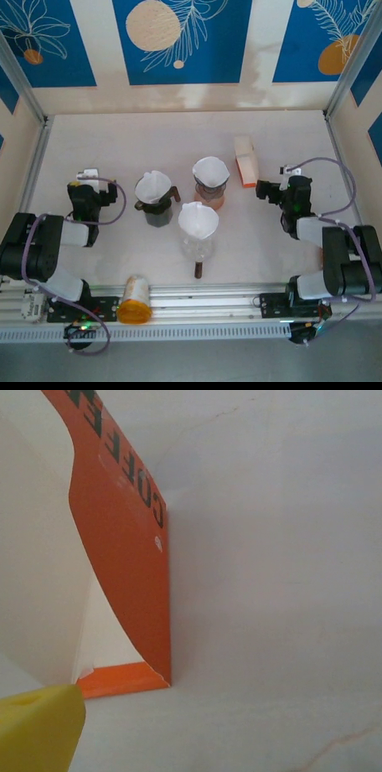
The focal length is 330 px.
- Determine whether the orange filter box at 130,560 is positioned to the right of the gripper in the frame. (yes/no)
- No.
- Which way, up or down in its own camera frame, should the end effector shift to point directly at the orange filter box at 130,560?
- Up.
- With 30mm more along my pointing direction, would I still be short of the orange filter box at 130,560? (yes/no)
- Yes.
